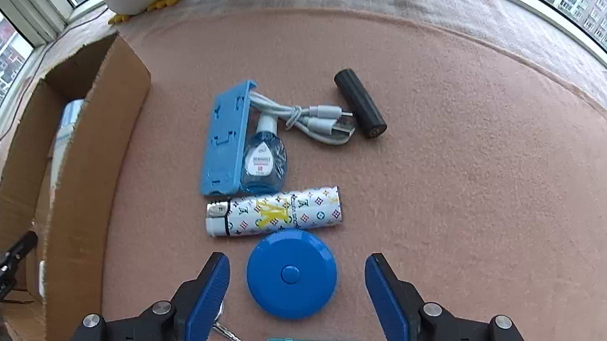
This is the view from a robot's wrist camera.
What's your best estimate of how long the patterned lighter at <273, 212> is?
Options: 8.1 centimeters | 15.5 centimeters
8.1 centimeters
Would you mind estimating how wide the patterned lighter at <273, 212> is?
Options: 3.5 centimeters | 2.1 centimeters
2.1 centimeters
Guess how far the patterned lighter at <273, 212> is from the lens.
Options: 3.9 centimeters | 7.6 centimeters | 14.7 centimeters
14.7 centimeters
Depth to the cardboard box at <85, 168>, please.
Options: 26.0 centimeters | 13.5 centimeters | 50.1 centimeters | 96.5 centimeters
13.5 centimeters
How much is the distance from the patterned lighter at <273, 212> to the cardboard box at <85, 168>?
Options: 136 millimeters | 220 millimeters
136 millimeters
